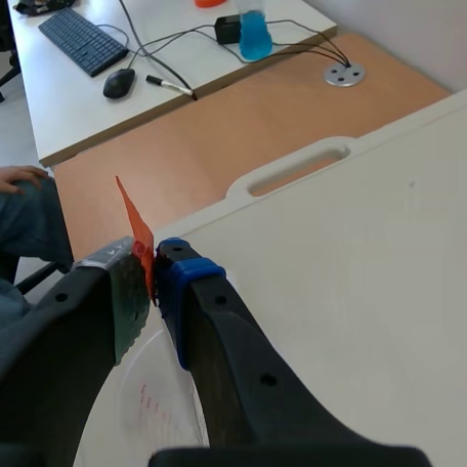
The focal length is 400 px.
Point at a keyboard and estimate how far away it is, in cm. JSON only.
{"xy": [89, 46], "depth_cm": 101.1}
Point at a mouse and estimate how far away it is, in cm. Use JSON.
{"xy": [119, 82], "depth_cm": 87.1}
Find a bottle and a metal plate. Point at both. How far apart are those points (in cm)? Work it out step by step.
Bottle: at (255, 38), depth ~ 81.1 cm
Metal plate: at (340, 76), depth ~ 75.2 cm
Offset across the image ~ 18.3 cm
Depth offset = 81.1 - 75.2 = 5.9 cm
Total distance = sqrt(offset across the image**2 + depth offset**2) = sqrt(18.3**2 + 5.9**2) = 19.2 cm
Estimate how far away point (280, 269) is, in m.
0.317
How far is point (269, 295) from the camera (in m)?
0.307
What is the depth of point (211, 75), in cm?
83.3
